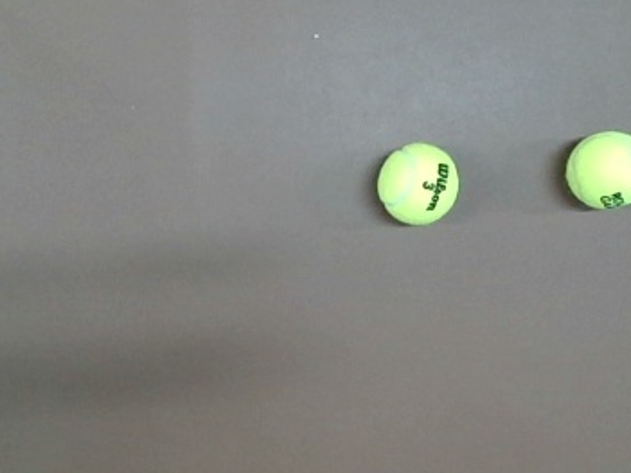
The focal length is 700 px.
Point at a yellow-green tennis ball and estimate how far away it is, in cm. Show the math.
Pixel: (417, 184)
Opposite edges: (417, 142), (417, 223)
Size in the image = 223 - 142 = 81 px
Actual size: about 6.8 cm
Distance = focal length * actual size / size in the image = 700 * 6.8 / 81 = 58.8 cm
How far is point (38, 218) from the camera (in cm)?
61.5
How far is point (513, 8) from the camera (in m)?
0.609
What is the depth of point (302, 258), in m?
0.630
